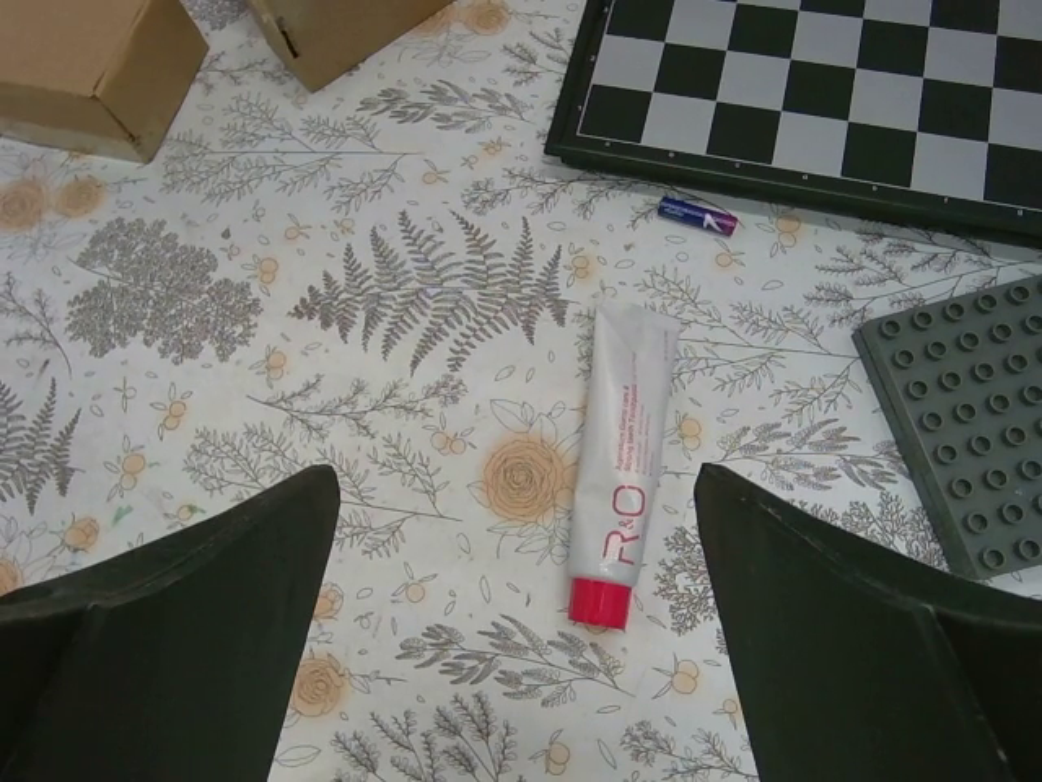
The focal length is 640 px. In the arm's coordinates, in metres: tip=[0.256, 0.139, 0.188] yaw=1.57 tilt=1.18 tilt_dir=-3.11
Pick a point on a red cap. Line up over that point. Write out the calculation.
Red cap: pixel (598, 603)
Spot straight below the gripper: (554, 544)
Gap right in the image ≈ 0.020 m
Gap up in the image ≈ -0.028 m
Image right, in the arm's axes = (cos(yaw), sin(yaw)) = (cos(1.57), sin(1.57)) = (0.001, 1.000)
Image up, in the arm's axes = (-sin(yaw), cos(yaw)) = (-1.000, 0.001)
Move = gap right × image right + gap up × image up = 0.020 × (0.001, 1.000) + (-0.028) × (-1.000, 0.001) = (0.028, 0.020) m
Goal = tip + move = (0.256, 0.139) + (0.028, 0.020) = (0.284, 0.159) m
Length of the move = √(0.028² + 0.020²) = 0.034 m
Already lined up (within 0.02 m)? 0.034 ≥ 0.02, so no
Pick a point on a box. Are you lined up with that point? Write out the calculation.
Box: pixel (95, 72)
Spot straight below the gripper: (554, 544)
Gap right in the image ≈ -0.252 m
Gap up in the image ≈ 0.257 m
Image right, in the arm's axes = (cos(yaw), sin(yaw)) = (cos(1.57), sin(1.57)) = (0.001, 1.000)
Image up, in the arm's axes = (-sin(yaw), cos(yaw)) = (-1.000, 0.001)
Move = gap right × image right + gap up × image up = -0.252 × (0.001, 1.000) + 0.257 × (-1.000, 0.001) = (-0.257, -0.252) m
Goal = tip + move = (0.256, 0.139) + (-0.257, -0.252) = (-0.001, -0.113) m
Length of the move = √((-0.257)² + (-0.252)²) = 0.360 m
Lined up (within 0.02 m)? 0.360 ≥ 0.02, so no
